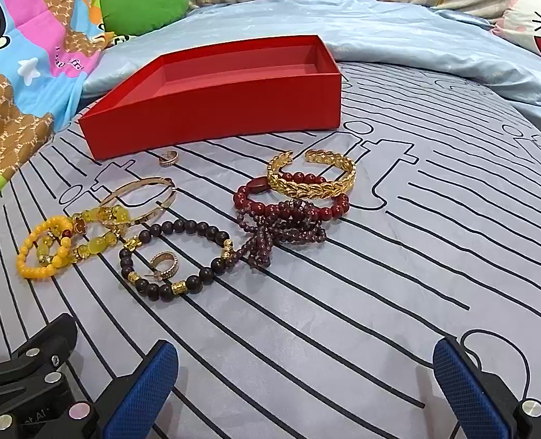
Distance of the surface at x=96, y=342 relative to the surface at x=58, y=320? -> 24mm
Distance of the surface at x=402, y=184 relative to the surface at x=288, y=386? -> 150mm
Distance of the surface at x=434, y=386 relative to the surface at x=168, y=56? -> 509mm
